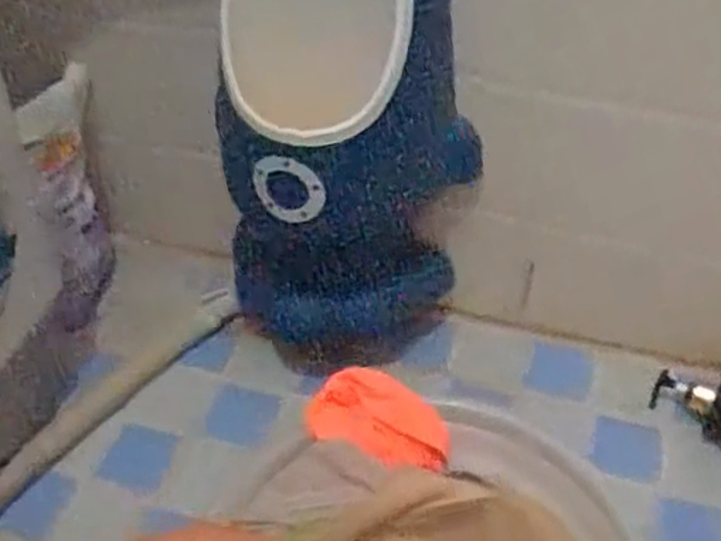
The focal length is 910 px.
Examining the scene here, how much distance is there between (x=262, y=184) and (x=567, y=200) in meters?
0.316

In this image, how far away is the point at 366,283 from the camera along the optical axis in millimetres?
1009

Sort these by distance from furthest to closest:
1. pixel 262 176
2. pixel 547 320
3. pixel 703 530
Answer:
pixel 547 320
pixel 703 530
pixel 262 176

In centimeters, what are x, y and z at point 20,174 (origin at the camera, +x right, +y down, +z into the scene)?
(-31.3, -8.8, 84.7)

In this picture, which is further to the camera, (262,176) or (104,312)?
(104,312)

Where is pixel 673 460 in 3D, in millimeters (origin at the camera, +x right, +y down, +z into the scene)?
(316, 192, 912)

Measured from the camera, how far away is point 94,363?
1028 mm

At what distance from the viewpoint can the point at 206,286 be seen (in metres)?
1.019

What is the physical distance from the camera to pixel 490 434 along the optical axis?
806mm

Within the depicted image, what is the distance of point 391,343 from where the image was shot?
1045 millimetres

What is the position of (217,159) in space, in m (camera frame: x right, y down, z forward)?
(-0.143, -0.111, 0.916)

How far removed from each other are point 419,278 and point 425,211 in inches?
3.50

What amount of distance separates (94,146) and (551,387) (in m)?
0.566

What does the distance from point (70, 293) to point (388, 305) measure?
345 mm

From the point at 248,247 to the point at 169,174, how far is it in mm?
114

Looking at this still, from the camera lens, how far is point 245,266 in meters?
1.003

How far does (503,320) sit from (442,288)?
0.259 feet

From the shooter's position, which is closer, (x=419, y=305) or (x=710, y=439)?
(x=710, y=439)

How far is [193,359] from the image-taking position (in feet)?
3.381

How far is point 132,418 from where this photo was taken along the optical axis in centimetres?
96.8

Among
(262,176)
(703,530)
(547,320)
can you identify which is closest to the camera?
(262,176)

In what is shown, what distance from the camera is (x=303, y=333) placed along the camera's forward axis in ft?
3.398

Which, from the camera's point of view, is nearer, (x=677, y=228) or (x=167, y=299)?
(x=677, y=228)
